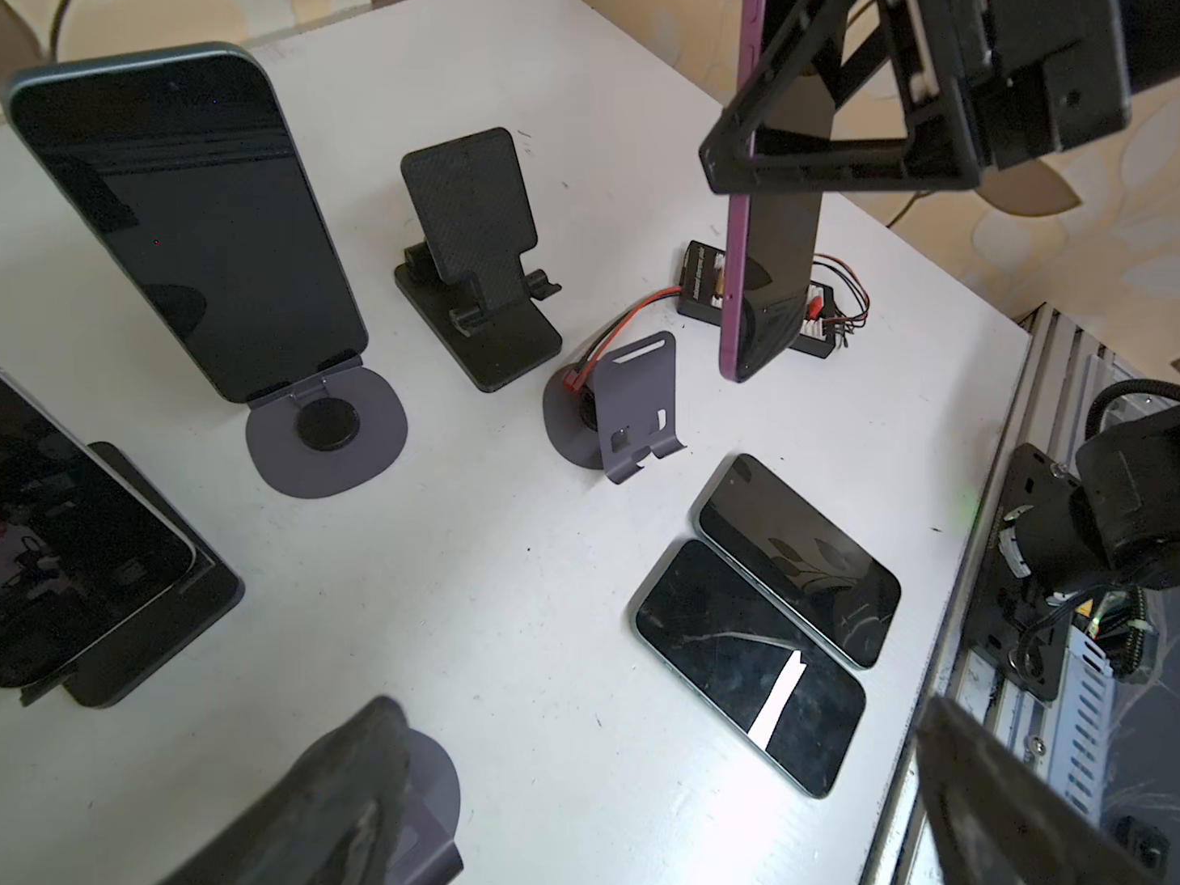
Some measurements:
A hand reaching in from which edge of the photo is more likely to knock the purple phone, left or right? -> right
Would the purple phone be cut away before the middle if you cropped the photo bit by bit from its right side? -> yes
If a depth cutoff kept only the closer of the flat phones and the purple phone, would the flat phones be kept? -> no
